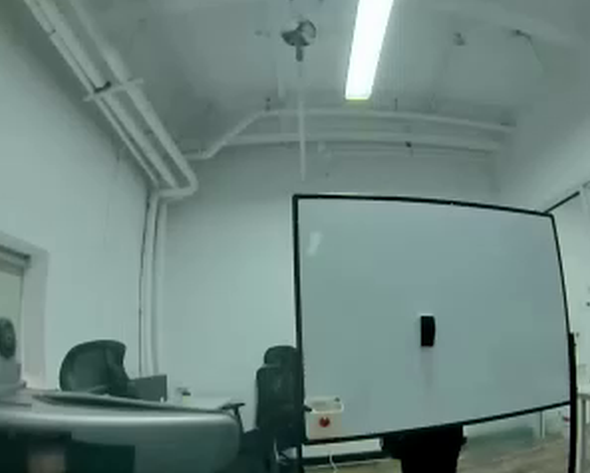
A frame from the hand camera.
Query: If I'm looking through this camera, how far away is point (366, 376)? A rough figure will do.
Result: 87 centimeters, roughly.
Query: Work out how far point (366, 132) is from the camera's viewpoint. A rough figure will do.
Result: 305 centimeters or so.
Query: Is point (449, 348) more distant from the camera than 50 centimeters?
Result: Yes
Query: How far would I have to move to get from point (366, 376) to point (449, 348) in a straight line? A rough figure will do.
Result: Looks like 32 centimeters.
